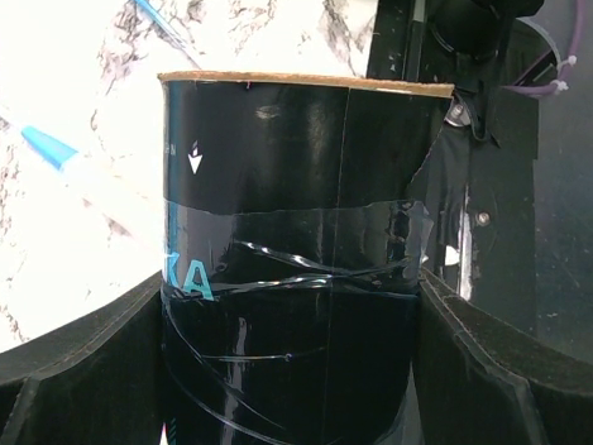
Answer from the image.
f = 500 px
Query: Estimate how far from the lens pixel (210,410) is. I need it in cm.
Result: Depth: 10.8 centimetres.
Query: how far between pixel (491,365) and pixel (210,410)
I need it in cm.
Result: I'd say 6.1 centimetres.
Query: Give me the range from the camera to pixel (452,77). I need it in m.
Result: Pixel (452,77) sits about 0.436 metres away.
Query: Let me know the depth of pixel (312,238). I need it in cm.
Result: About 9.6 centimetres.
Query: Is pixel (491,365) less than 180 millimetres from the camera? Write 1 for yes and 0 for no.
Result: 1
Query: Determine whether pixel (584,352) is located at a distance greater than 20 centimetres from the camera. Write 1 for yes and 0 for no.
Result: 1
